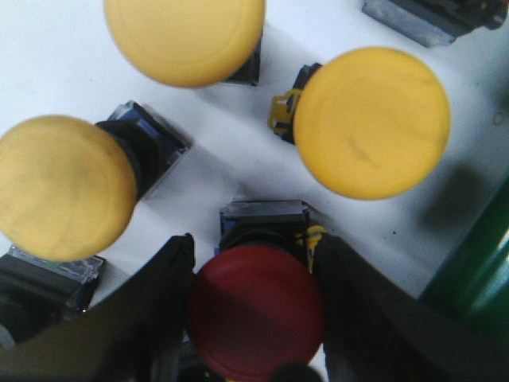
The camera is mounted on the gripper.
The horizontal direction the round yellow mushroom-cap button at (371,122) must move in the image to reach the red button at (255,318) is left.
In this shot, the vertical image direction of the red button at (255,318) with respect to the round yellow mushroom-cap button at (371,122) is down.
